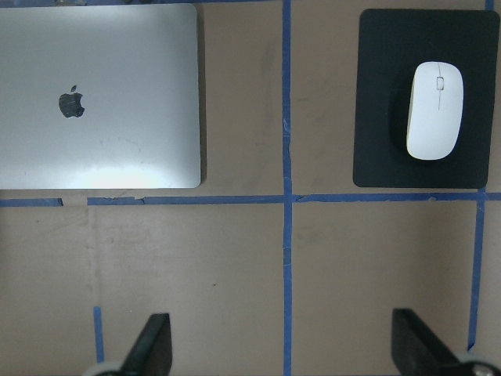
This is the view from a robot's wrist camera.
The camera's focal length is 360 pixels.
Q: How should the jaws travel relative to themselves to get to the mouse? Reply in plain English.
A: 193mm to the right, 122mm up and 263mm forward, relative to the hand.
